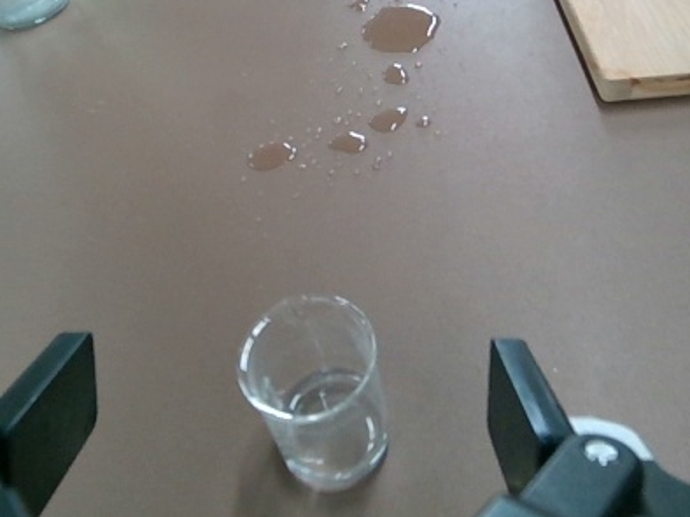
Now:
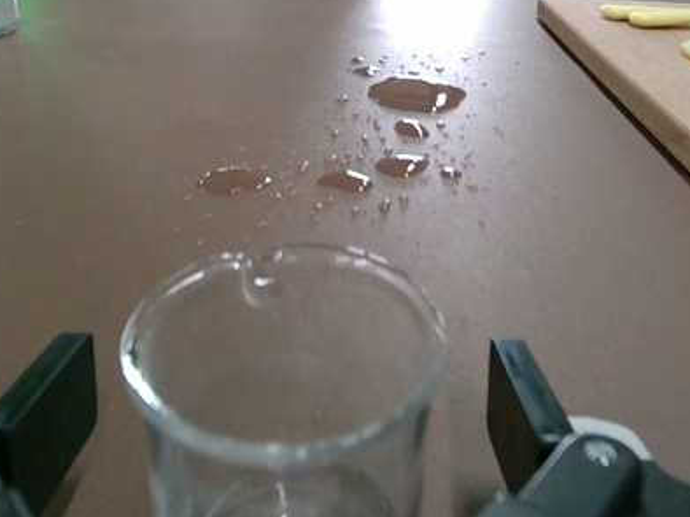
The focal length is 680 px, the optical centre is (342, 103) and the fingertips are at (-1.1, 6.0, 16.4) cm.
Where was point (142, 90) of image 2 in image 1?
[188, 62]
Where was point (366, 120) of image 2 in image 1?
[361, 70]
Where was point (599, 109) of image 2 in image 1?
[548, 22]
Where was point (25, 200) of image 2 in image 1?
[137, 198]
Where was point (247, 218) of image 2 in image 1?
[286, 191]
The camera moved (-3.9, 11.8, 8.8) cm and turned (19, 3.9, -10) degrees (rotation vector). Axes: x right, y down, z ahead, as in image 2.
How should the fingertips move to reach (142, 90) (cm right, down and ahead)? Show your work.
Match in image 1: (188, 62)
Lens distortion: small
Without the rotation = (188, 62) rotated by (-19, -3.9, 10) degrees = (123, 260)
Shift in y = 260 - 90 = 170 px
Pixels from centre = 260 - 103 = 157 px
Depth = (focal length × move down - pixels from centre × move ahead) / shift = (680 × 11.8 - 157 × 8.8) / 170 = (8024 - 1381.6) / 170 = 6642.4 / 170 = 39.1 cm
Right of the camera = (x - centre x) × depth / focal length = (142 - 342) × 39.1 / 680 = -11.5 cm
Down from the camera = (y - centre y) × depth / focal length = (90 - 103) × 39.1 / 680 = -0.7 cm
From the fingertips = (right, down, depth) - fingertips = (-11.5, -0.7, 39.1) - (-1.1, 6.0, 16.4) = (-10.4, -6.7, 22.7) cm
Between the fingers? no
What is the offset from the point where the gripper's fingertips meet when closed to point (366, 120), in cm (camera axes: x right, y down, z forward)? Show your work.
Match in image 1: (361, 70)
Lens distortion: small
Without the rotation = (361, 70) rotated by (-19, -3.9, 10) degrees = (300, 300)
Shift in y = 300 - 120 = 180 px
Pixels from centre = 300 - 103 = 197 px
Depth = (focal length × move down - pixels from centre × move ahead) / shift = (680 × 11.8 - 197 × 8.8) / 180 = (8024 - 1733.6) / 180 = 6290.4 / 180 = 34.9 cm
Right of the camera = (x - centre x) × depth / focal length = (366 - 342) × 34.9 / 680 = 1.2 cm
Down from the camera = (y - centre y) × depth / focal length = (120 - 103) × 34.9 / 680 = 0.9 cm
From the fingertips = (right, down, depth) - fingertips = (1.2, 0.9, 34.9) - (-1.1, 6.0, 16.4) = (2.3, -5.1, 18.5) cm
Between the fingers? no
